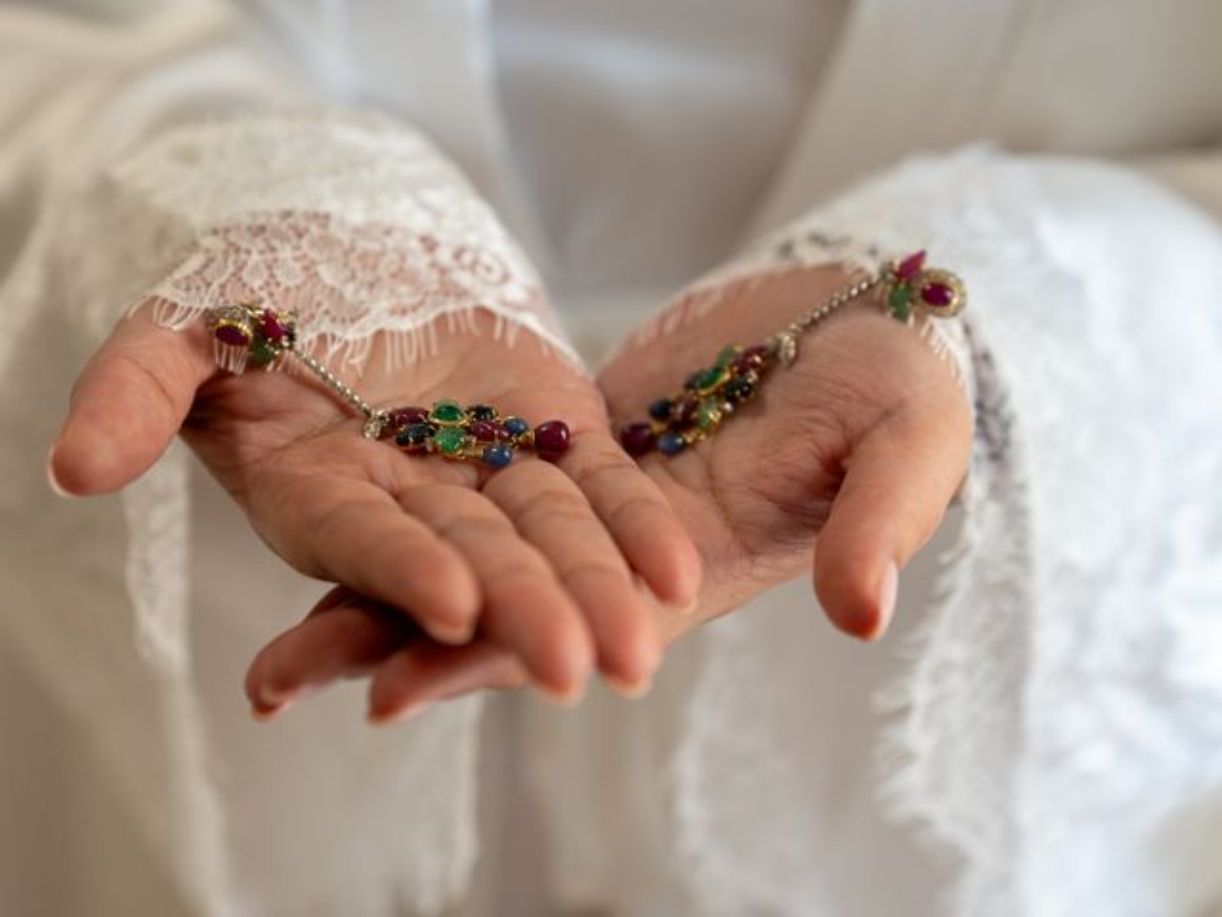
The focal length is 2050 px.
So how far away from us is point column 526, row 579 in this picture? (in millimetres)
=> That's 401 mm.
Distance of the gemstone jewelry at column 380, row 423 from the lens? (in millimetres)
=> 470 mm, roughly.
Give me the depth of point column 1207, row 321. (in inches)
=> Roughly 21.4 in.
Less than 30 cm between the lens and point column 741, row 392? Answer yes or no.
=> no
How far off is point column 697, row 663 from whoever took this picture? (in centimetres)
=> 58.3 cm, roughly.
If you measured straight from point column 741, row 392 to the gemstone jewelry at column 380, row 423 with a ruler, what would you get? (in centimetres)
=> About 9.0 cm.
